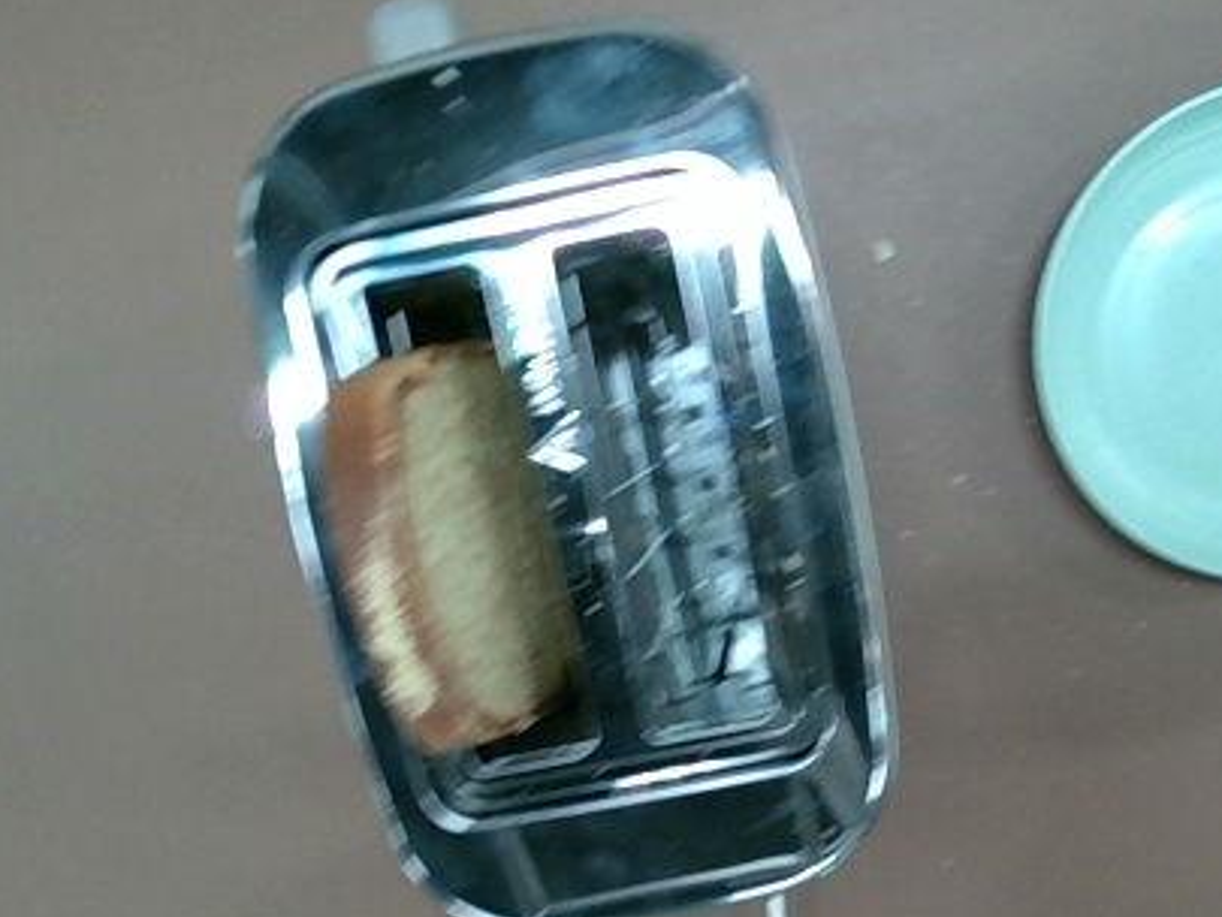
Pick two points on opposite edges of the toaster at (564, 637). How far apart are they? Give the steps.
True size ~ 15.2 cm
Endpoints: (344, 687), (874, 567)
Size in the image = sqrt((874 - 344)**2 + (687 - 567)**2) = 543 px
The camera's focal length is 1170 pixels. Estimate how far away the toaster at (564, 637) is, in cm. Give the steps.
Depth = focal length * true size / size in the image = 1170 * 15.2 / 543 = 32.8 cm
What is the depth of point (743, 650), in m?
0.33
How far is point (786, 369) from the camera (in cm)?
31.5
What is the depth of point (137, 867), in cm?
53.4
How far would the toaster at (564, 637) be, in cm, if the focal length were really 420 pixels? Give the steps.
Depth = focal length * true size / size in the image = 420 * 15.2 / 543 = 11.8 cm
